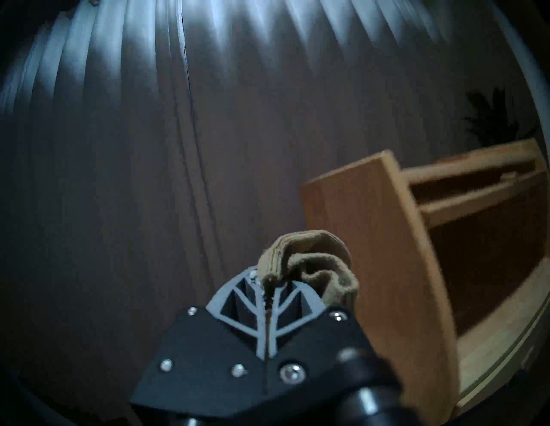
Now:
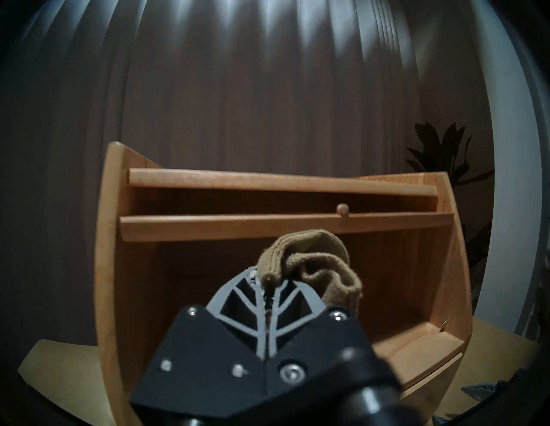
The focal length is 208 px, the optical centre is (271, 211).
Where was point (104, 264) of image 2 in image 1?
[425, 246]
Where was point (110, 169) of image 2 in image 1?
[394, 174]
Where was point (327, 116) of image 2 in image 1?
[384, 103]
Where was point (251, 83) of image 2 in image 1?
[306, 90]
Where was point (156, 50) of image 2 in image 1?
[213, 80]
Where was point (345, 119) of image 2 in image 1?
[401, 102]
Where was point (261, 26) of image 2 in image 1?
[299, 35]
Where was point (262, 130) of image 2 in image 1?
[327, 131]
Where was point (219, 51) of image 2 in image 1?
[270, 68]
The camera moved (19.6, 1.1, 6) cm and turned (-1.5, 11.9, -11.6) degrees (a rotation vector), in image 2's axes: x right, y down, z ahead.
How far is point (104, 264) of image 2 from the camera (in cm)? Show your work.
Same point in image 1: (425, 246)
Lens distortion: too large to triangulate
Depth by eye: about 12.4 cm
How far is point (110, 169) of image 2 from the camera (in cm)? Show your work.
Same point in image 1: (394, 174)
Lens distortion: too large to triangulate
Depth by eye: about 14.0 cm
